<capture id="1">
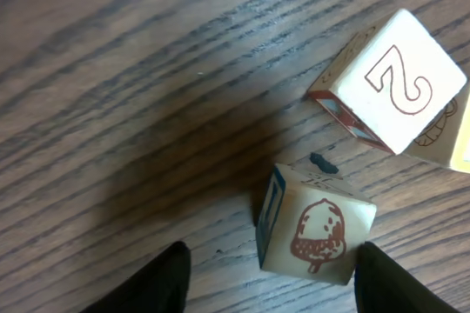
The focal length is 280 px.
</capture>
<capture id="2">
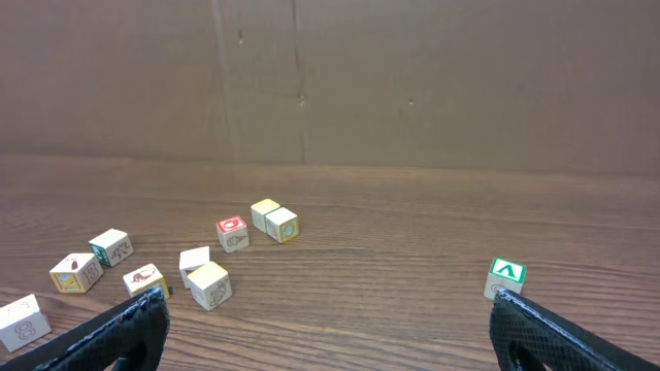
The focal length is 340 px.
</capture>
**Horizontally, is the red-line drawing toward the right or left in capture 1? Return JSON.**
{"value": "right"}

